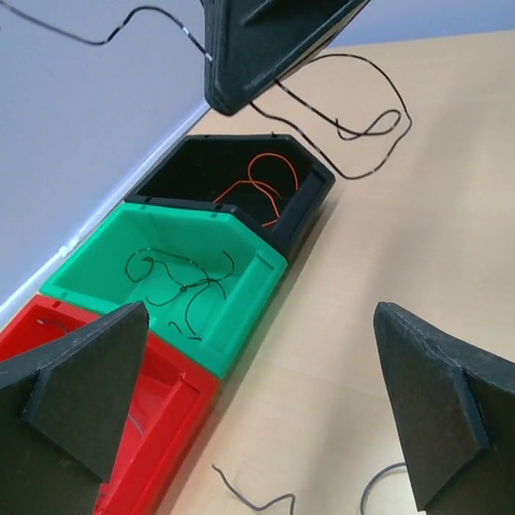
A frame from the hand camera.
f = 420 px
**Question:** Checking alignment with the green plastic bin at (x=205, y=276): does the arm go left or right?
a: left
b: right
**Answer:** a: left

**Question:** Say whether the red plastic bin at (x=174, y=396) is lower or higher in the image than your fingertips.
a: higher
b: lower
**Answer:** b: lower

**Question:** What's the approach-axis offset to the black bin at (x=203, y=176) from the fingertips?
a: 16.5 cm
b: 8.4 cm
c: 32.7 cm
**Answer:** c: 32.7 cm

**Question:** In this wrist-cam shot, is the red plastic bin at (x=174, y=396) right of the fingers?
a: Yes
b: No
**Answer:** b: No

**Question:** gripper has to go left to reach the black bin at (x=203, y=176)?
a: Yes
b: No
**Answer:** a: Yes

